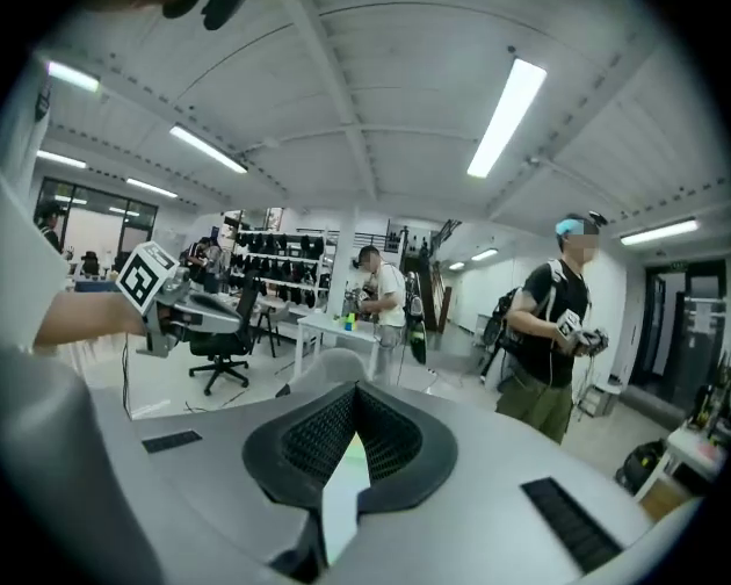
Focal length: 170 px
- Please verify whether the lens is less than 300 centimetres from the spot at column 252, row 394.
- Yes.
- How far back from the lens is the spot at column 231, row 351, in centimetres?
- 134.2 centimetres.
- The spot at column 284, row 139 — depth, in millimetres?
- 1678 millimetres.
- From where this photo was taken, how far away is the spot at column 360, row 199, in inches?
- 116.6 inches.
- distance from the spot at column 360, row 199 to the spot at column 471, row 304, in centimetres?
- 443.7 centimetres.
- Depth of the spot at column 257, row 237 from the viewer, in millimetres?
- 2774 millimetres.
